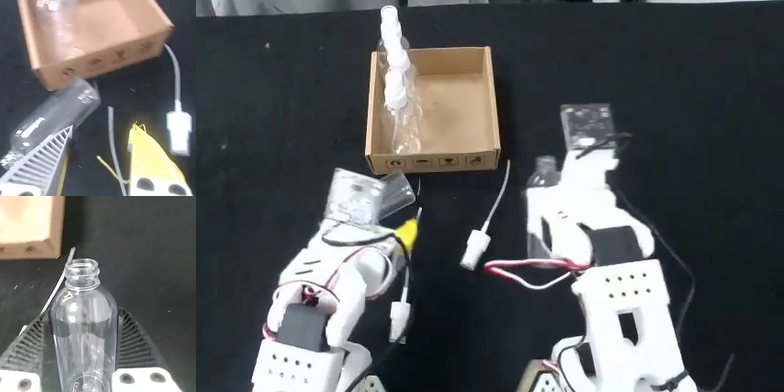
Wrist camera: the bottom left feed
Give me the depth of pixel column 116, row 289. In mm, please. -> Approximately 213 mm.
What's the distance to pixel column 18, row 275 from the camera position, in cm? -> Around 22.0 cm.
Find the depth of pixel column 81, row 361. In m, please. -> Maybe 0.119 m.
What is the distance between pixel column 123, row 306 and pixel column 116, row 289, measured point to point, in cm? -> My estimate is 2.0 cm.
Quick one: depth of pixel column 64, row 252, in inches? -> I'd estimate 8.8 in.
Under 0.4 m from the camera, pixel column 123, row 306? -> Yes
